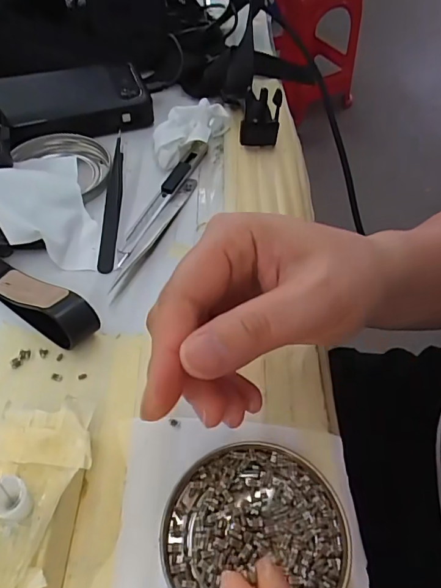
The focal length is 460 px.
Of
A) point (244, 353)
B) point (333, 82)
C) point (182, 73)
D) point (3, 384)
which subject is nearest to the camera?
point (244, 353)

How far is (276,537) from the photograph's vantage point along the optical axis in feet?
0.654

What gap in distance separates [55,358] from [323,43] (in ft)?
6.738

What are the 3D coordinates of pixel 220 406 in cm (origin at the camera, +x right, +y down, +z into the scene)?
(0.0, 4.1, 16.8)

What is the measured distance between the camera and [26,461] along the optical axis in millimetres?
189

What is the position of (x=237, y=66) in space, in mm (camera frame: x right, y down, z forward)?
(15, -204, 411)

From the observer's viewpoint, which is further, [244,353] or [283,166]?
[283,166]

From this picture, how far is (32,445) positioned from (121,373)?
6.7 cm

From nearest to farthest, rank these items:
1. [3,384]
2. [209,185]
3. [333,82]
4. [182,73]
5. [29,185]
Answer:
[3,384], [29,185], [209,185], [182,73], [333,82]

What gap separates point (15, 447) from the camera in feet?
0.632

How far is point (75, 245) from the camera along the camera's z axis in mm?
301

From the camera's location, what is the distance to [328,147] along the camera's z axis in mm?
565

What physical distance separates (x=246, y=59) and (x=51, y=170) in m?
0.210

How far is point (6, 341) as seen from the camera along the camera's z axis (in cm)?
26.2

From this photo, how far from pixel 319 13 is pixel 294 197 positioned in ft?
5.247

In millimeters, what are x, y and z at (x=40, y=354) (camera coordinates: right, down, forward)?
(-101, 34, 256)

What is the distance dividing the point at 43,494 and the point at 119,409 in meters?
0.062

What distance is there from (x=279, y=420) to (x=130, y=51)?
37.9 centimetres

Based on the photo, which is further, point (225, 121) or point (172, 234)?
point (225, 121)

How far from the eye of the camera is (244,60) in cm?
41.7

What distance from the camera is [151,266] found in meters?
0.296

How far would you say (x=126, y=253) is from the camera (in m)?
0.302

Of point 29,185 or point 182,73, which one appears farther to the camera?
point 182,73
